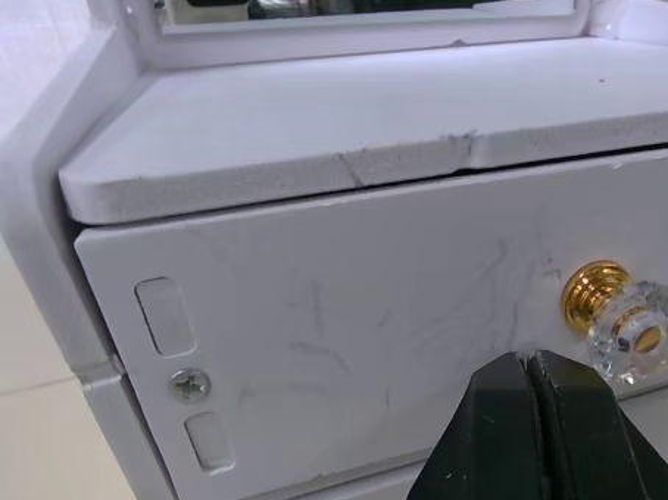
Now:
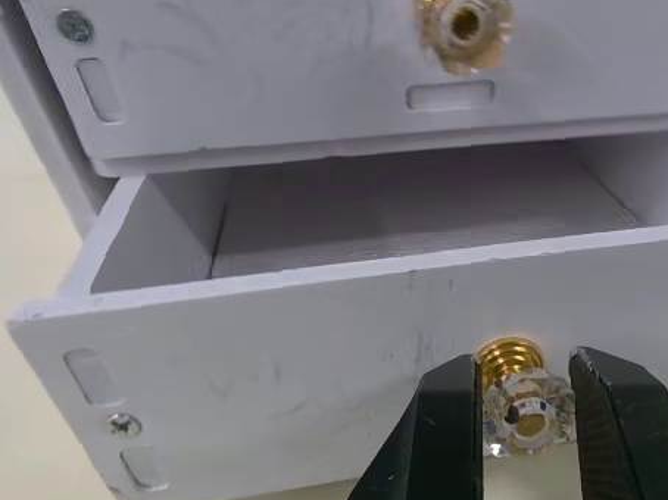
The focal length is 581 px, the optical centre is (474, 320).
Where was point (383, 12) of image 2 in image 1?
[531, 315]
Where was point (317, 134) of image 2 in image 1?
hidden
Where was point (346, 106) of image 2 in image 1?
hidden
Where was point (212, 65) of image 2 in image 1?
[341, 395]
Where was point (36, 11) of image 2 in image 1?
[145, 380]
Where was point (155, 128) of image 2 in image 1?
[268, 467]
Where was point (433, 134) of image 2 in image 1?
hidden
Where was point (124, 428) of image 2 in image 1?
moved
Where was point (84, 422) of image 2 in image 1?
moved
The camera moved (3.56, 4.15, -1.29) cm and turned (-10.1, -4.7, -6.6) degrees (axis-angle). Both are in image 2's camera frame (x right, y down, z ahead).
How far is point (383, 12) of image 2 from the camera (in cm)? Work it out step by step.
In image 1: (531, 315)
Lens distortion: small
Corrected for the turn = (531, 315) rotated by (10.1, 4.7, 6.6) degrees = (587, 220)
Parallax in y = 220 - 12 = 208 px
Pixels from centre = 220 - 320 = -100 px
Depth = (focal length * move down - pixels from centre * move ahead) / parallax = (581 * 4.15 - (-100) * (-1.29)) / 208 = (2411.15 - 129) / 208 = 2282.15 / 208 = 11.0 cm
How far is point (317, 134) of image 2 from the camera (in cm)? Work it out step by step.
In image 1: hidden, so can't triangulate
Depth by eye ≈ 12.0 cm
